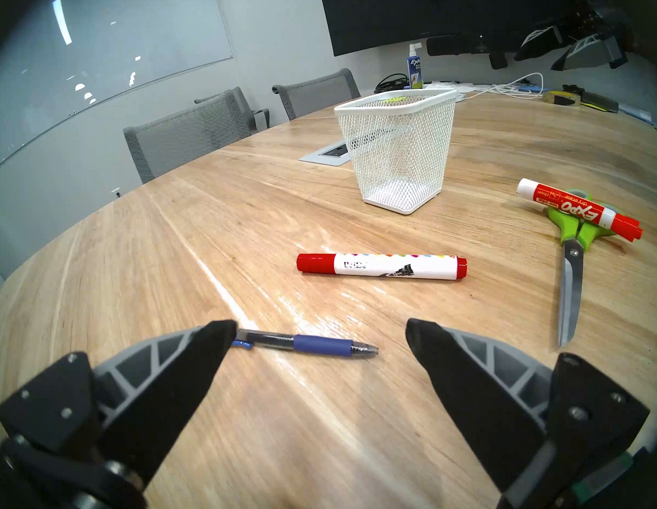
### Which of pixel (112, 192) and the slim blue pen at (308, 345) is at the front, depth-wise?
slim blue pen at (308, 345)

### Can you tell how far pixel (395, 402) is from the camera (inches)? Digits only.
5.3

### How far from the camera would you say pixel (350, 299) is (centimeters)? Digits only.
20.2

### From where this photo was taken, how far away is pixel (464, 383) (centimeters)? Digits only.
7.3

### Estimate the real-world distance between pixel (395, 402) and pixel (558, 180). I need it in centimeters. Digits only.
32.5

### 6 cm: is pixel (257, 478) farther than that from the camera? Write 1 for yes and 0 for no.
1

